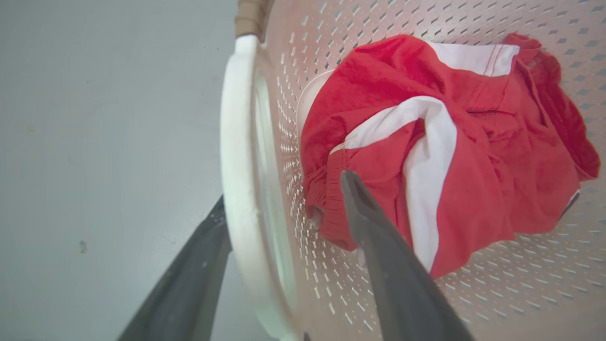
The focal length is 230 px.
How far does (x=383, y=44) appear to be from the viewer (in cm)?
19.7

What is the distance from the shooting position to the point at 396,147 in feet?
0.541

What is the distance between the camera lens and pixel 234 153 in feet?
0.211

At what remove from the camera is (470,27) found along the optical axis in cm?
19.5

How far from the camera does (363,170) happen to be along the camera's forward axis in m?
0.170

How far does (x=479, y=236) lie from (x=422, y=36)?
170 millimetres

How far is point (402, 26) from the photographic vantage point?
190 millimetres

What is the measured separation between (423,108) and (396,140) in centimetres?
2.8

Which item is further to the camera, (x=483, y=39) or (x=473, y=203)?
(x=483, y=39)

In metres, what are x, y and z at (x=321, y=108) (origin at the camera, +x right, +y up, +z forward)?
(0.018, 0.050, 0.215)

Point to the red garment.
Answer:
(473,157)

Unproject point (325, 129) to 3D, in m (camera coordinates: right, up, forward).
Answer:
(0.021, 0.029, 0.207)

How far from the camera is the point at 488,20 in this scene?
0.188 metres

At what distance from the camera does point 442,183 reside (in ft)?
0.475

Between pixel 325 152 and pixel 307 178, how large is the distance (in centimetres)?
2.8

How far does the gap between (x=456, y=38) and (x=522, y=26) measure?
5.4 cm
